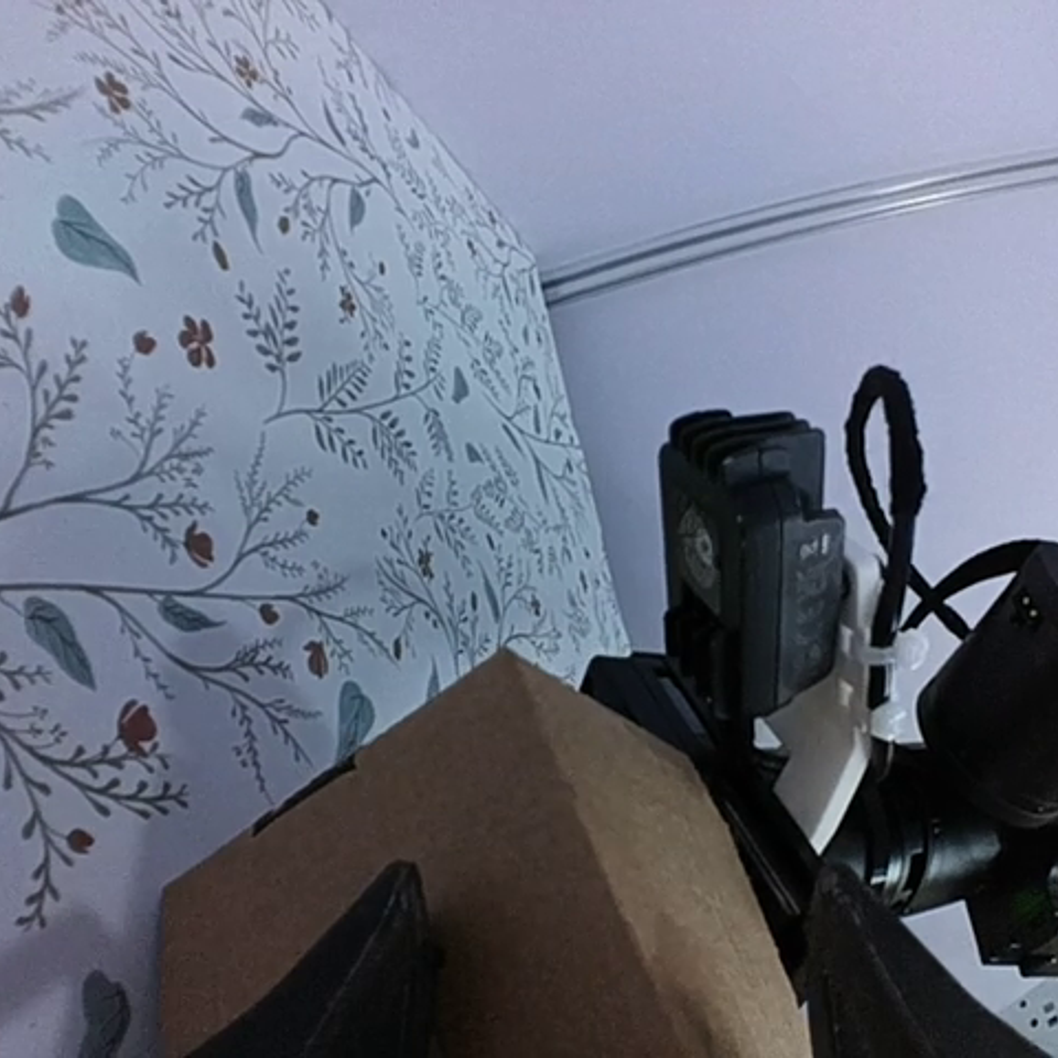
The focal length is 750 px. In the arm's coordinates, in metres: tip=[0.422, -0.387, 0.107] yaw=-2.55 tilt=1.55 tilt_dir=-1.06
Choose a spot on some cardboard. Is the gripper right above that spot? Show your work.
Cardboard: pixel (514, 860)
Going straight down, the gripper lands at: (105, 926)
Gap right in the image: about -0.009 m (measured in the arm's xy plane; from this camera angle, the point appears right of the landing spot)
Gap up in the image: about 0.004 m
Image right, in the arm's axes = (cos(yaw), sin(yaw)) = (cos(-2.55), sin(-2.55)) = (-0.830, -0.558)
Image up, in the arm's axes = (-sin(yaw), cos(yaw)) = (0.558, -0.830)
Move = gap right * image right + gap up * image up = -0.009 * (-0.830, -0.558) + 0.004 * (0.558, -0.830) = (0.010, 0.002) m
Goal = tip + move = (0.422, -0.387) + (0.010, 0.002) = (0.432, -0.385) m
Length of the move = sqrt(0.010^2 + 0.002^2) = 0.010 m
Lined up (within 0.02 m)? 0.010 < 0.02, so yes
